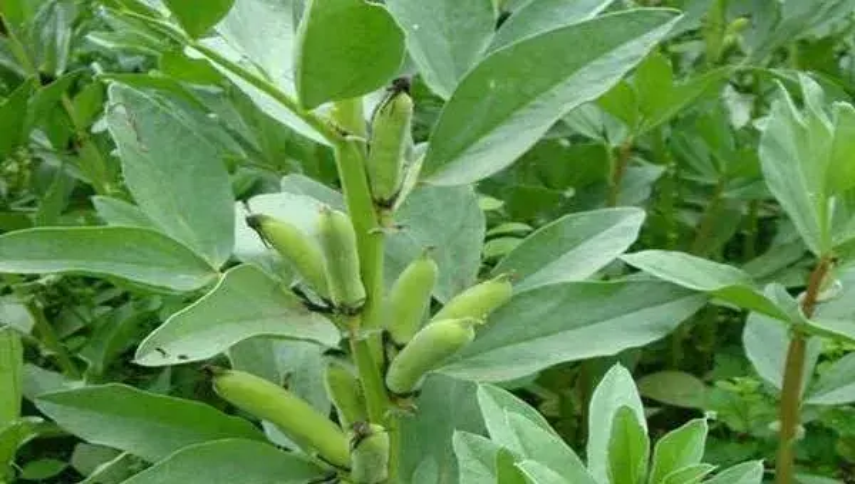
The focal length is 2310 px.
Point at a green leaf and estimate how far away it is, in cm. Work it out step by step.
Location: (576, 333)
Edge pixels: (442, 370), (701, 296)
Size in the image = √((701 - 442)² + (370 - 296)²) = 269 px
Actual size ≈ 9.8 cm
Distance from the camera = focal length · actual size / size in the image = 2310 · 9.8 / 269 = 84.2 cm
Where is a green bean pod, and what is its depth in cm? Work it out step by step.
Location: (282, 413)
Edge pixels: (210, 367), (349, 453)
Size in the image = √((349 - 210)² + (453 - 367)²) = 163 px
Actual size ≈ 5.8 cm
Distance from the camera = focal length · actual size / size in the image = 2310 · 5.8 / 163 = 82.2 cm
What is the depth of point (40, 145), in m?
1.24
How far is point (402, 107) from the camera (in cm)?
77.7
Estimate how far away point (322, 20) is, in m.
0.73
